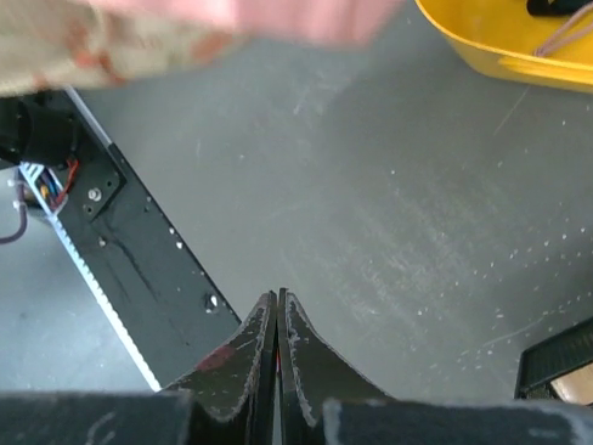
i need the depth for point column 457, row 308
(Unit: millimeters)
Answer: Its depth is about 357 mm.
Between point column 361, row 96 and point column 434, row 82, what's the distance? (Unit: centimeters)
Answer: Around 5.8 cm.
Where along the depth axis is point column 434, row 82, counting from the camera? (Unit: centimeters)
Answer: Point column 434, row 82 sits about 36.8 cm away.
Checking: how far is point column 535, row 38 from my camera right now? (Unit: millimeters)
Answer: Roughly 333 mm.
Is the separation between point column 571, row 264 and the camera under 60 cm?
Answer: yes
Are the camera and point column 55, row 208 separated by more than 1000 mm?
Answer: no
